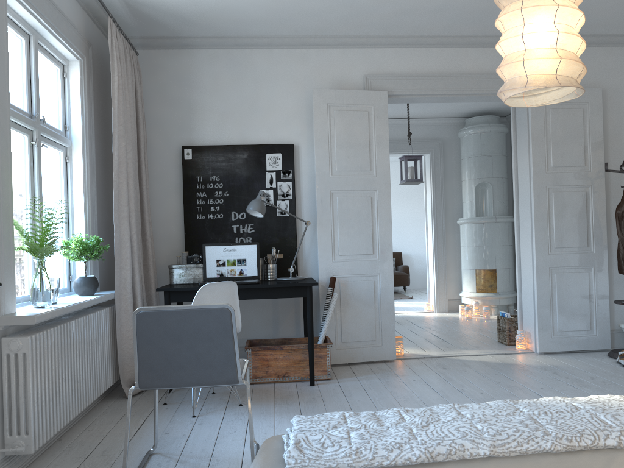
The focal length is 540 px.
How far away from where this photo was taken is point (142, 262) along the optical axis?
4.20 m

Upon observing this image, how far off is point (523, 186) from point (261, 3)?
2.81 metres

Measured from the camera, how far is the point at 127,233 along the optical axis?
381 cm

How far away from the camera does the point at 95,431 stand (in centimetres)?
311

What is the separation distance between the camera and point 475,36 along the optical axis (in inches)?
186

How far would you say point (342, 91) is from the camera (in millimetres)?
4595

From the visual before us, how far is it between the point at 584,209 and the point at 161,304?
3791 millimetres

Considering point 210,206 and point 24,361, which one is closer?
point 24,361

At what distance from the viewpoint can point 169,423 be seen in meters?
3.21

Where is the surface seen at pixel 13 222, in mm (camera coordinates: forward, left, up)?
(2795, 1543, 113)

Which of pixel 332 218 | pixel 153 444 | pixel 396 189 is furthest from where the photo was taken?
pixel 396 189

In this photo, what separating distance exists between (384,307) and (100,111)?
2.78 meters

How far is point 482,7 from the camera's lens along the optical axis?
4.16 meters

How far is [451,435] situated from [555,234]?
407cm

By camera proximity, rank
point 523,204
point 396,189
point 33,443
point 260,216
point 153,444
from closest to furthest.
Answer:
point 33,443
point 153,444
point 260,216
point 523,204
point 396,189

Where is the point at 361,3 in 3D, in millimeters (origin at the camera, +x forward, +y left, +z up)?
(4022, -370, 1791)

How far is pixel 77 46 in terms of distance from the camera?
11.9 ft

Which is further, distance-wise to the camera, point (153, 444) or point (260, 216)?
point (260, 216)

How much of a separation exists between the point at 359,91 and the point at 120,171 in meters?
2.09

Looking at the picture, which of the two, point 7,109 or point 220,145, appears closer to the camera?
point 7,109

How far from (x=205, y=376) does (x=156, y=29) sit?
10.5 ft

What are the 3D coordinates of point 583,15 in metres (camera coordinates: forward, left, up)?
(2.07, -1.04, 0.88)

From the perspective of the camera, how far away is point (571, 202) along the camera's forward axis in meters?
4.79
